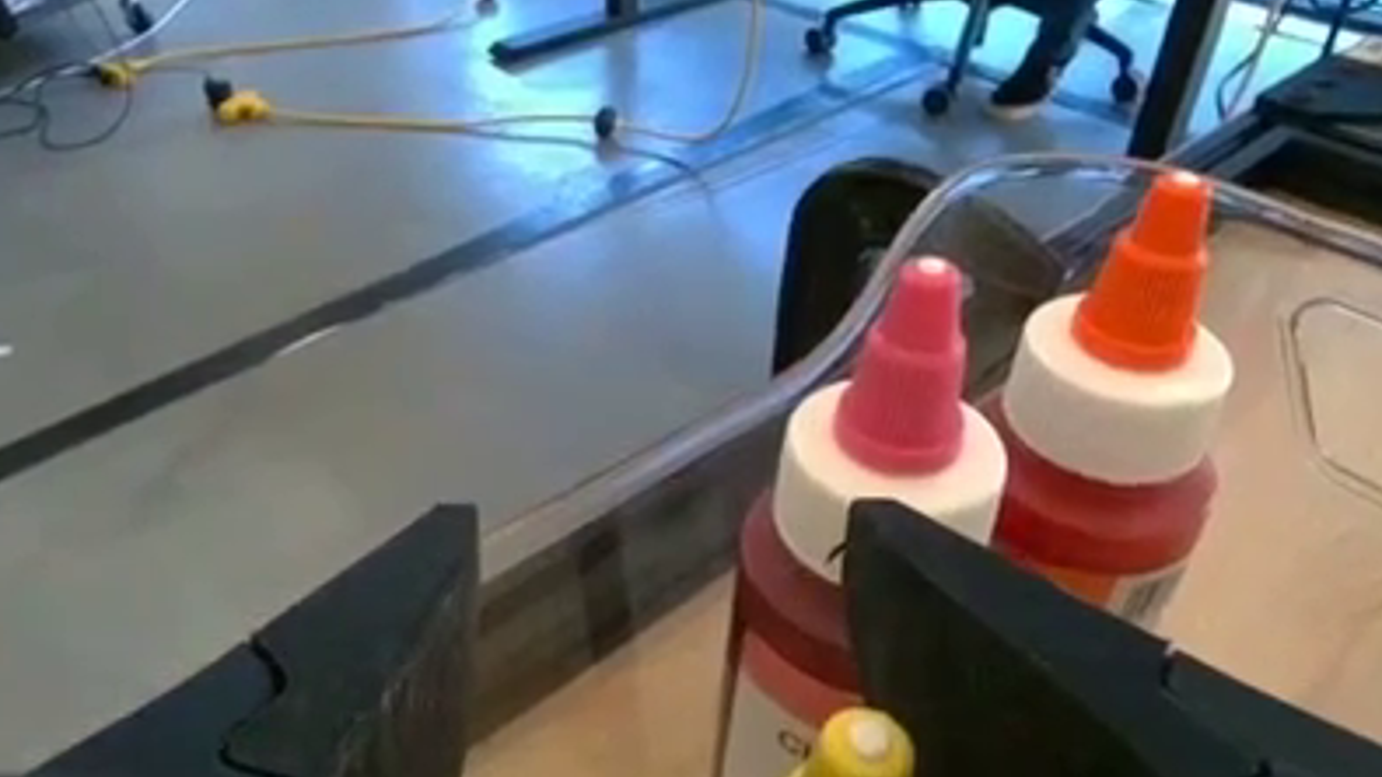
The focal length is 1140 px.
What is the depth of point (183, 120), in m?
2.38
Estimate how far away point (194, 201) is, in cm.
209.0
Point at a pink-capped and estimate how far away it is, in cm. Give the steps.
Position in the image: (897, 428)
Opposite edges: (899, 271), (899, 474)
Apparent size = 474 - 271 = 203 px
True size: about 2.5 cm
Depth = focal length * true size / apparent size = 1140 * 2.5 / 203 = 14.0 cm
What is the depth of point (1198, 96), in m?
1.84
